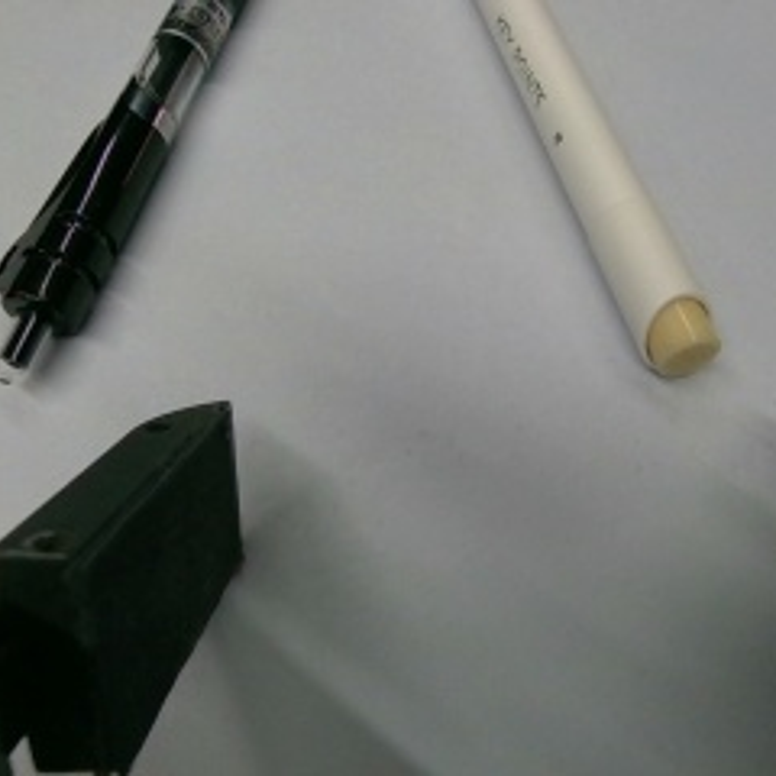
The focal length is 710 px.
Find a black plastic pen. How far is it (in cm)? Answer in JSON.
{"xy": [56, 266], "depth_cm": 11.5}
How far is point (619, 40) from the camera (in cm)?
15.8
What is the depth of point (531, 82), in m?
0.14
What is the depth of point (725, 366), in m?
0.12
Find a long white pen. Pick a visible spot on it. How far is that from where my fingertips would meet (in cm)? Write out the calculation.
Where the fingertips would meet: pixel (504, 428), depth ≈ 11.2 cm
Long white pen: pixel (664, 312), depth ≈ 10.9 cm
Ahead = object depth − fingertip depth = 10.9 − 11.2 = -0.3 cm
Right of the fingertips ≈ 2.5 cm
Down from the fingertips ≈ -1.8 cm
Total distance = √(ahead² + right² + down²) = √((-0.3)² + 2.5² + (-1.8)²) = 3.1 cm
